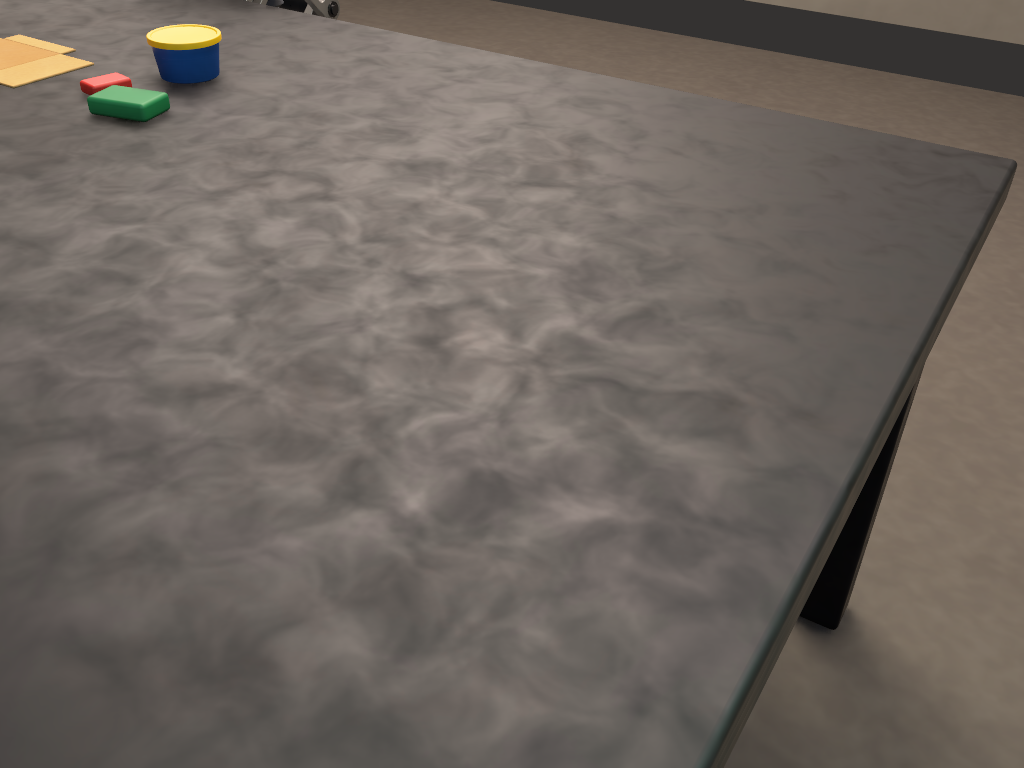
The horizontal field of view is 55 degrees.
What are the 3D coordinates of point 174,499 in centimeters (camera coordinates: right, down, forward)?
(-23.6, 8.1, 68.3)

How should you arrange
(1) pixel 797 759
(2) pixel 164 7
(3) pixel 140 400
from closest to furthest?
(3) pixel 140 400 → (1) pixel 797 759 → (2) pixel 164 7

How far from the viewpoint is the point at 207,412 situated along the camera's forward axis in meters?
0.77

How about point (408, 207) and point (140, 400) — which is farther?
point (408, 207)

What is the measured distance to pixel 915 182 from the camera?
3.899 feet

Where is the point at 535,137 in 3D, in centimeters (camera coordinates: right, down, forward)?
(3.1, -32.3, 128.0)

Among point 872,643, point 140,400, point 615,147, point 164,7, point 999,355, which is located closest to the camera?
point 140,400

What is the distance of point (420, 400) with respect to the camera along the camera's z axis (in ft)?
2.59

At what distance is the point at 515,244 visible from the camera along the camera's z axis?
1023mm

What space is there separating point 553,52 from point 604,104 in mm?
3179

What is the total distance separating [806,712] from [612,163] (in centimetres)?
89.6

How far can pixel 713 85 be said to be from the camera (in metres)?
4.05

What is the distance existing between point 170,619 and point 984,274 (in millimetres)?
2655

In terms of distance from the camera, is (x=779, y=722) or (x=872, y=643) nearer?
(x=779, y=722)

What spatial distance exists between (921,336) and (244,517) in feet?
2.02

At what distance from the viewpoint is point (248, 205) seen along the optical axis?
1.08 meters

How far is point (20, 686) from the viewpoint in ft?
1.81

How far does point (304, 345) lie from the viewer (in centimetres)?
85.1

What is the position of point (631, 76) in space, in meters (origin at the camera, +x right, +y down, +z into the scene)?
(0.504, -1.297, 4.122)

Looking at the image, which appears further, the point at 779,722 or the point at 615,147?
the point at 779,722

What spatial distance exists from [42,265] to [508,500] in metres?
0.57

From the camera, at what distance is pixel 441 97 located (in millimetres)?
1402

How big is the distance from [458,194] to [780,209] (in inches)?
14.49
